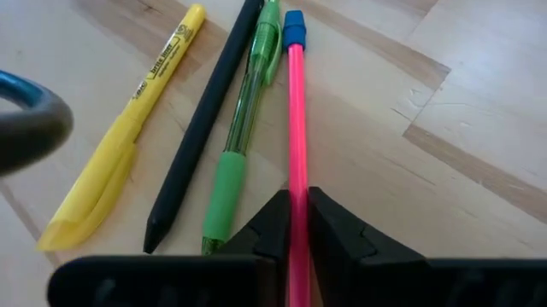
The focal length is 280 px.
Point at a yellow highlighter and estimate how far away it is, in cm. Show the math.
Location: (128, 146)
Edges: (59, 250), (206, 17)
Size in the image = √((206 − 59)² + (250 − 17)²) = 275 px
True size ≈ 13.3 cm
Distance = focal length × true size / size in the image = 280 × 13.3 / 275 = 13.5 cm
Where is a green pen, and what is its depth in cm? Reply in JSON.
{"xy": [244, 128], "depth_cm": 11.7}
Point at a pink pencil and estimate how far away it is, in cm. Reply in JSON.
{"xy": [294, 128], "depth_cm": 11.4}
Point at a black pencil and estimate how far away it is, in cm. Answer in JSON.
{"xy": [201, 136], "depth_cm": 12.2}
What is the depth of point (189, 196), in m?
0.12
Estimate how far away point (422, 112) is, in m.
0.11
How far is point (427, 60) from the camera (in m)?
0.12
